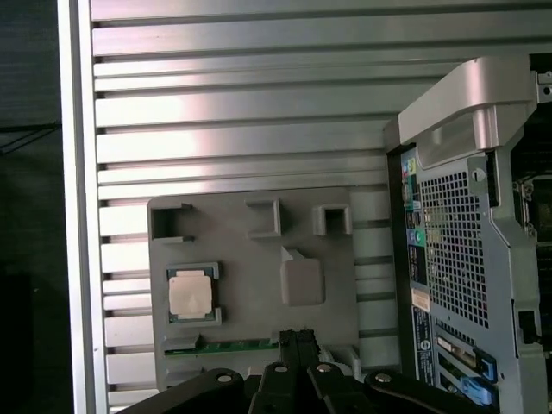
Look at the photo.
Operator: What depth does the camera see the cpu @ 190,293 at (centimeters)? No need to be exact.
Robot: 35 cm.
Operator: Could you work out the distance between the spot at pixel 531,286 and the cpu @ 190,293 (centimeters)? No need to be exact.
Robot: 28 cm.
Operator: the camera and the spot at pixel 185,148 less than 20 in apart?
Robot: Yes.
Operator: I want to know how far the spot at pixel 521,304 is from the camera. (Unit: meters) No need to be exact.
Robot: 0.21 m.
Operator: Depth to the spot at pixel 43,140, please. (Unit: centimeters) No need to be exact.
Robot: 120 cm.
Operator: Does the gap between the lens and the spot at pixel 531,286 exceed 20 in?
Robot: No.
